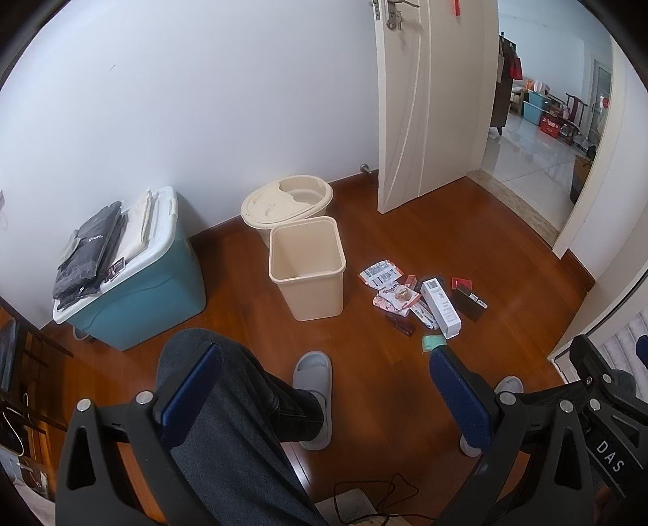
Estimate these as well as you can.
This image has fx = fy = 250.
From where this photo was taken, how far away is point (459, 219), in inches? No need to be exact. The camera is 42 in from point (459, 219).
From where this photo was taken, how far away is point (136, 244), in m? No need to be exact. Maybe 0.57 m.
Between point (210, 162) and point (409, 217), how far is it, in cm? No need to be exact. The distance is about 91 cm.
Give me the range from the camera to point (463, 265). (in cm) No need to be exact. 90 cm or so.
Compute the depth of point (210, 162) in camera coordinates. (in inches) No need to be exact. Around 34 in.
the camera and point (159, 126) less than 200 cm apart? Yep.
